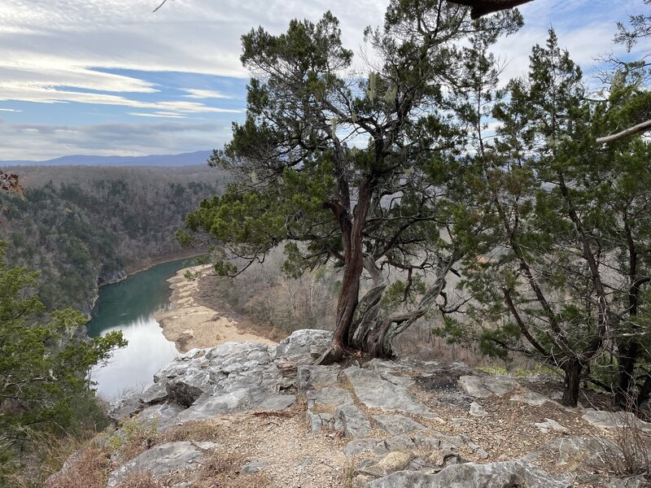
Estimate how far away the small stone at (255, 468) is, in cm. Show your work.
Opposite edges: (239, 471), (268, 464)
Actual span: about 27.5 cm
Span in the image = sqrt((268 - 239)^2 + (471 - 464)^2) = 30 px
Focal length: about 410 px
Distance from the camera = focal length * actual span / span in the image = 410 * 27.5 / 30 = 375.8 cm
